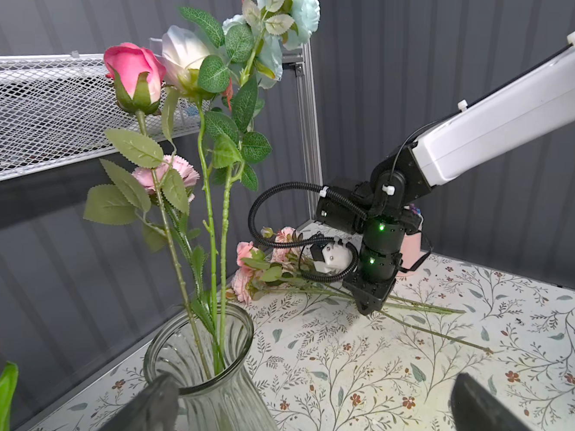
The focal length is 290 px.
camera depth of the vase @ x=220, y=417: 27.0 centimeters.
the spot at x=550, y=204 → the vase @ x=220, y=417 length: 69.3 centimeters.
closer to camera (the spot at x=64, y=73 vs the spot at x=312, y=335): The spot at x=64, y=73.
